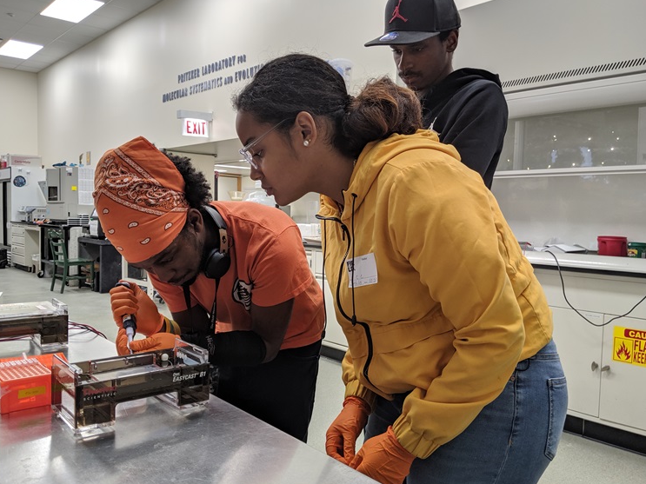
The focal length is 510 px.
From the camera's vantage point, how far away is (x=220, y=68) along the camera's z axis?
537 centimetres

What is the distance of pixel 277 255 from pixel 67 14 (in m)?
7.33

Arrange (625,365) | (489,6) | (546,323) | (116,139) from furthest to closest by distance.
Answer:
(116,139)
(489,6)
(625,365)
(546,323)

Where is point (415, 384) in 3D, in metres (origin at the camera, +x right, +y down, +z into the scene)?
(0.14, 0.22, 0.79)

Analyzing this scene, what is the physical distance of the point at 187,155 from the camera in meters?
5.88

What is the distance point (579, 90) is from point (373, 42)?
1.59 meters

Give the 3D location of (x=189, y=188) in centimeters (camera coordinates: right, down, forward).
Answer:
(-31, -12, 118)

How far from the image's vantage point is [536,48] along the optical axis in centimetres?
260

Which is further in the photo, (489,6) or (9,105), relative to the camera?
(9,105)

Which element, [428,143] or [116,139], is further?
[116,139]

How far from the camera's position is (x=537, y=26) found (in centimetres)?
259

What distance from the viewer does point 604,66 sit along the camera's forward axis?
2410 mm

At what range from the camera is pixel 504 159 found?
323 cm

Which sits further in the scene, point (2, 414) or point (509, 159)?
point (509, 159)

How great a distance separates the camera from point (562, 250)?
2.77m

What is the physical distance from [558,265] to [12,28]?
26.7ft

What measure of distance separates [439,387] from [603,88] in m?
2.34

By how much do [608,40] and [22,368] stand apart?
2674 millimetres

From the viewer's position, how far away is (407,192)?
706mm

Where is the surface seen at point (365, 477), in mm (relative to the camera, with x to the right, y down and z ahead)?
(60, 334, 717)

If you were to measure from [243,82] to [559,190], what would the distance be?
3217mm

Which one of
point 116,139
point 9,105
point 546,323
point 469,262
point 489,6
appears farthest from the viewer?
point 9,105

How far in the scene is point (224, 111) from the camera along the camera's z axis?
520 cm
